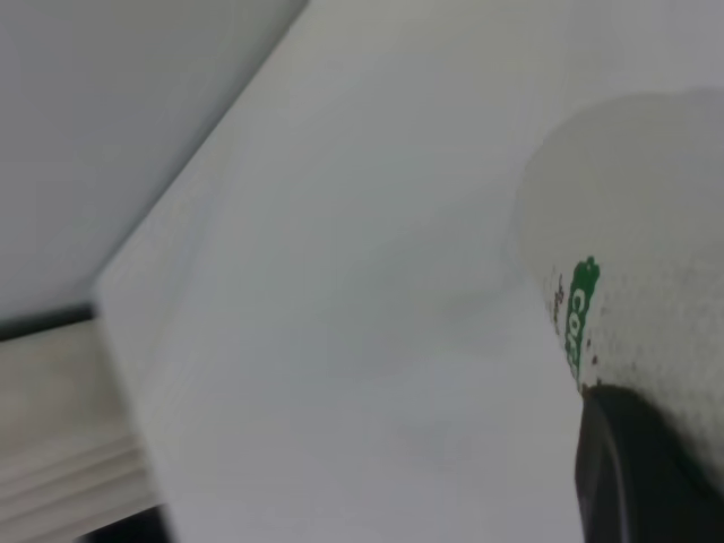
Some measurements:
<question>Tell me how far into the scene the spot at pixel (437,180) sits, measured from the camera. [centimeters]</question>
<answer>33.9cm</answer>
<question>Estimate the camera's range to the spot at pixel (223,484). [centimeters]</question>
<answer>50.8cm</answer>
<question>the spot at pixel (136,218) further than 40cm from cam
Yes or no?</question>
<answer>Yes</answer>
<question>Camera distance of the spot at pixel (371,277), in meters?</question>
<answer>0.379m</answer>
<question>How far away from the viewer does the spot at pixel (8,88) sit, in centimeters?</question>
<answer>36.1cm</answer>
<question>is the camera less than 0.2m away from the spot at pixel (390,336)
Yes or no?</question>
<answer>No</answer>
